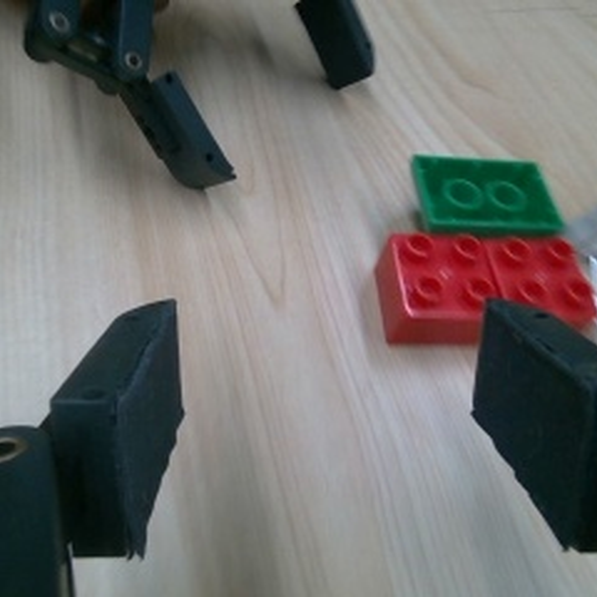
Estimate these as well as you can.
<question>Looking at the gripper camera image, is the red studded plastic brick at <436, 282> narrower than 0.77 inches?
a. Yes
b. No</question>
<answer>b</answer>
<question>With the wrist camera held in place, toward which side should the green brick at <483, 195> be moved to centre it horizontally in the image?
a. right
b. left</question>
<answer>b</answer>
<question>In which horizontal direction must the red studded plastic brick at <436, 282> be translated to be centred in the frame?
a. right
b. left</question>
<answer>b</answer>
